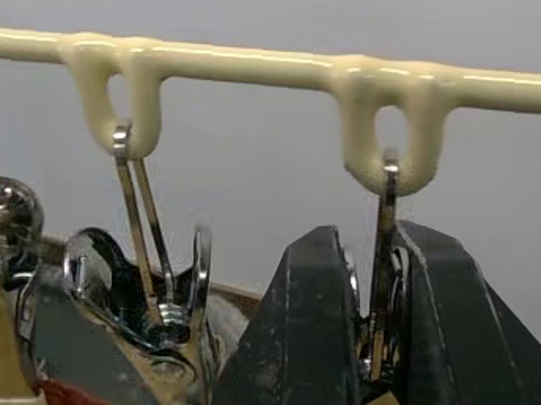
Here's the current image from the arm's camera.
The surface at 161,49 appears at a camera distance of 0.111 m.
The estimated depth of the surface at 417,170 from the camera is 0.100 m.
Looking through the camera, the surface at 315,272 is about 0.080 m away.
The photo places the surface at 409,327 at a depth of 0.080 m.
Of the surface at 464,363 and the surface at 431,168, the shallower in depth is the surface at 464,363.
